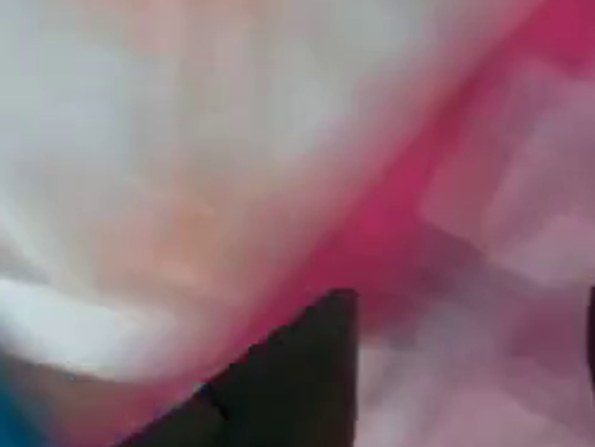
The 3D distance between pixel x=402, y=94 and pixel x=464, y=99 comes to 0.8 inches.
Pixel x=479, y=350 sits 9.7 inches from the camera.
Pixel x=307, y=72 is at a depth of 9.9 inches.
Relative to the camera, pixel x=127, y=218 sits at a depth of 10.1 inches.
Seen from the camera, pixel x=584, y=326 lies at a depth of 9.6 inches.
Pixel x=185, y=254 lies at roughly 10.1 inches from the camera.
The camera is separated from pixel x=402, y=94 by 9.9 inches.
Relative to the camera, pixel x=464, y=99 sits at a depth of 9.8 inches.
